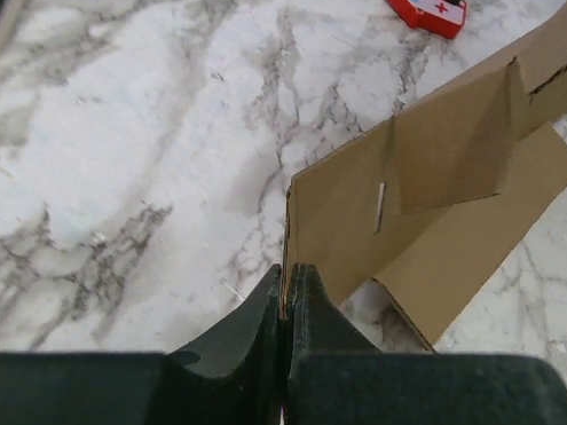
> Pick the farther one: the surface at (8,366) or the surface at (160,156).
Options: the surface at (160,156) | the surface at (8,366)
the surface at (160,156)
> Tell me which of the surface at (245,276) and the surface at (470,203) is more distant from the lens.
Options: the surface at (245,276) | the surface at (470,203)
the surface at (470,203)
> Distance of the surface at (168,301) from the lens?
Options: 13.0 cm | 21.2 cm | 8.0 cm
21.2 cm
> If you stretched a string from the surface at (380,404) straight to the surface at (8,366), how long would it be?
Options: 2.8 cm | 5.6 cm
2.8 cm
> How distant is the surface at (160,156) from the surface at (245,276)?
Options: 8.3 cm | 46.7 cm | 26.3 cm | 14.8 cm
8.3 cm
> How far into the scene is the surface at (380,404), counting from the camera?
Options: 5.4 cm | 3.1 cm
3.1 cm
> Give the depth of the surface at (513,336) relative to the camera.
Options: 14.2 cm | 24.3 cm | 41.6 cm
24.3 cm
